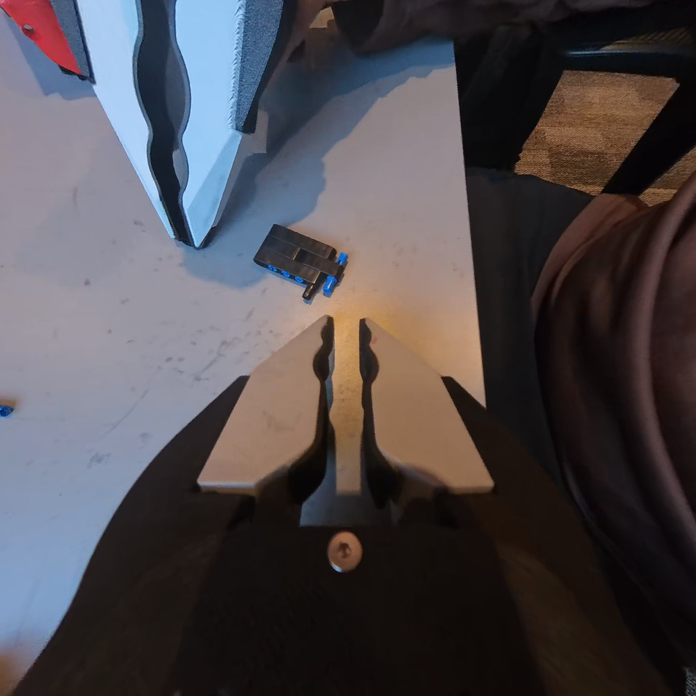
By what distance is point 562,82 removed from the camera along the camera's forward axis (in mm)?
1101

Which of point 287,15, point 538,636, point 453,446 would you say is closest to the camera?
point 538,636

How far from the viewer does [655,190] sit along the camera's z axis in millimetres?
974

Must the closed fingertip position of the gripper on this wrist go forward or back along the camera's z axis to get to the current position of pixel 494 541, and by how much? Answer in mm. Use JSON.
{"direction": "back", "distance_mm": 98}

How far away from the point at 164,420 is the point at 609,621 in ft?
0.533

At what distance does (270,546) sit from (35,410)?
6.54 inches

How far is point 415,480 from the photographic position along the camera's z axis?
0.214 ft

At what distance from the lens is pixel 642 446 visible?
156mm

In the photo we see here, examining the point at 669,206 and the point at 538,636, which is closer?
the point at 538,636

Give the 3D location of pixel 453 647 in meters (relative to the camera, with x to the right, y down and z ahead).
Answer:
(0.014, 0.041, 0.040)

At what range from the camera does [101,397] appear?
0.474ft

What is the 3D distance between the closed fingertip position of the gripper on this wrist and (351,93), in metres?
0.159

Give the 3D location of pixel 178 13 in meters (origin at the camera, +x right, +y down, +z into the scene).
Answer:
(-0.060, -0.118, 0.103)

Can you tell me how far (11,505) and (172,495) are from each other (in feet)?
0.459

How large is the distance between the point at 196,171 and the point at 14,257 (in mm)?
123

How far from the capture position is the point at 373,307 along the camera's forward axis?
158 millimetres

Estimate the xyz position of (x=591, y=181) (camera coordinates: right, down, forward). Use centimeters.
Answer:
(82.5, -56.7, 99.1)

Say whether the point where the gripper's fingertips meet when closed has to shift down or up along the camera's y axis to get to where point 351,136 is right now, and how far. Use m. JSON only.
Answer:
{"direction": "up", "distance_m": 0.119}

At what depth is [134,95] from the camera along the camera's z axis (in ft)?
0.393

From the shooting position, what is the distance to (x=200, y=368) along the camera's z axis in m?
0.149

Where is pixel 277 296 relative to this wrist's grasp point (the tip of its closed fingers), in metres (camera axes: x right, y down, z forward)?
(-0.038, -0.013, 0.007)

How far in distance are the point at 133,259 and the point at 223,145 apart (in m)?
0.085

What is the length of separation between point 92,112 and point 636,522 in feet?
1.388

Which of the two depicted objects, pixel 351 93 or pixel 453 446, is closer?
pixel 453 446

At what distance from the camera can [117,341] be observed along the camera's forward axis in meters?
0.151

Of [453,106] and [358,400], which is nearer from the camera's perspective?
[358,400]

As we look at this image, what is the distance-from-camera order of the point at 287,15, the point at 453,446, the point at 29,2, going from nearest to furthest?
the point at 453,446, the point at 287,15, the point at 29,2
